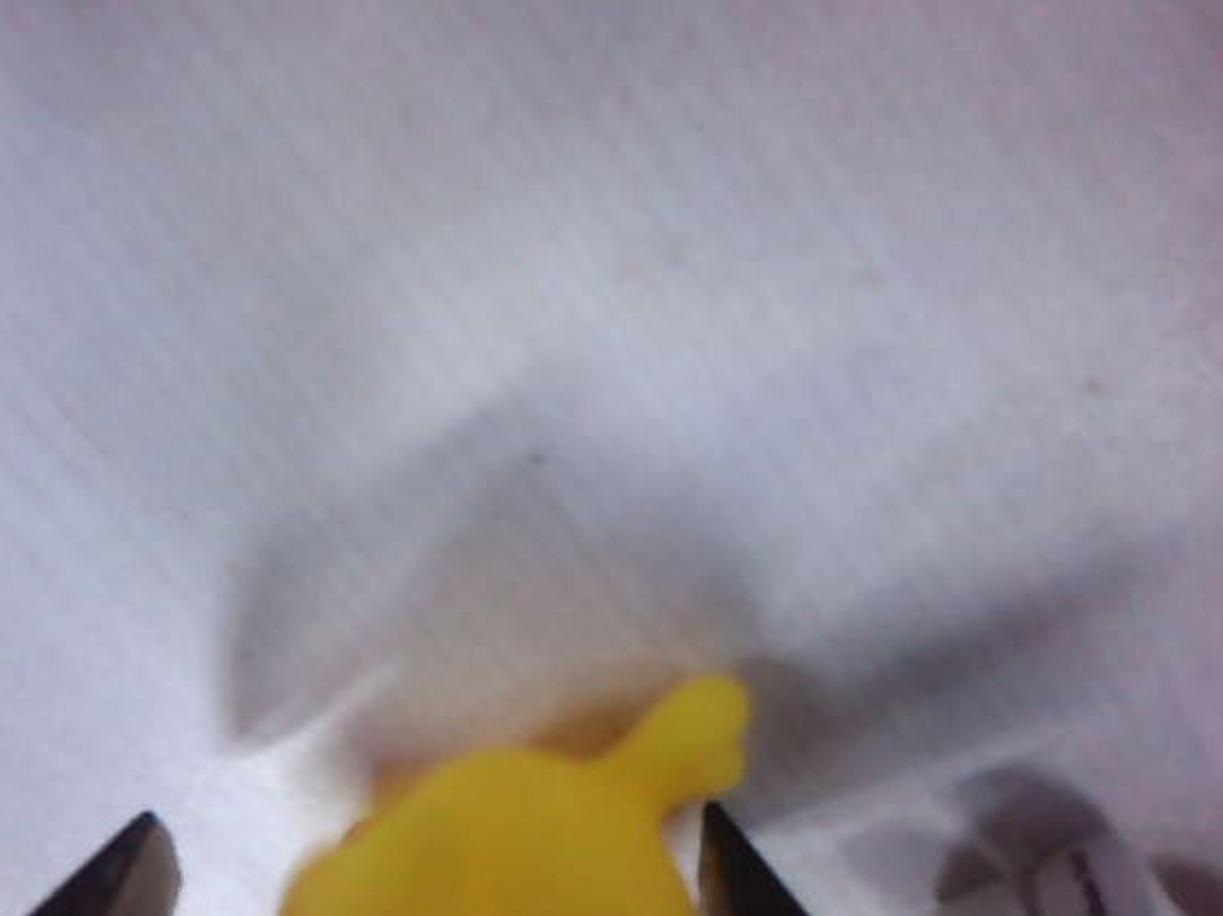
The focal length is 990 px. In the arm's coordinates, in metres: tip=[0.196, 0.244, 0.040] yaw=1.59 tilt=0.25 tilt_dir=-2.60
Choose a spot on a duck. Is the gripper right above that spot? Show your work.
Duck: at (511, 866)
Going straight down, the gripper lands at: (441, 820)
Gap right in the image: about 0.009 m
Gap up in the image: about 0.005 m, ignoring height (the point only appears below the landing spot because of the viewpoint)
Image right, in the arm's axes = (cos(yaw), sin(yaw)) = (cos(1.59), sin(1.59)) = (-0.019, 1.000)
Image up, in the arm's axes = (-sin(yaw), cos(yaw)) = (-1.000, -0.019)
Move = gap right * image right + gap up * image up = 0.009 * (-0.019, 1.000) + 0.005 * (-1.000, -0.019) = (-0.005, 0.009) m
New position = tip + move = (0.196, 0.244) + (-0.005, 0.009) = (0.191, 0.253) m
Length of the move = sqrt((-0.005)^2 + 0.009^2) = 0.010 m
Lined up (within 0.02 m)? 0.010 < 0.02, so yes
